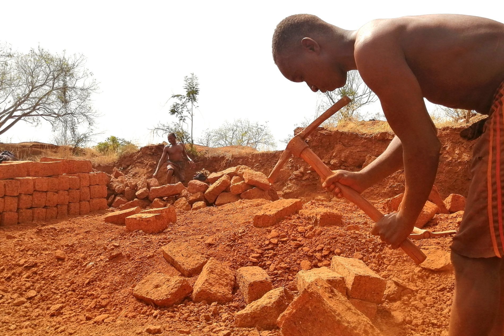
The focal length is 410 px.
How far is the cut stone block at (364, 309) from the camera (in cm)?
248.2
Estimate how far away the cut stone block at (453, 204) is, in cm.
446.1
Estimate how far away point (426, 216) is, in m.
3.932
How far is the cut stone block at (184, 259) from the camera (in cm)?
351.4
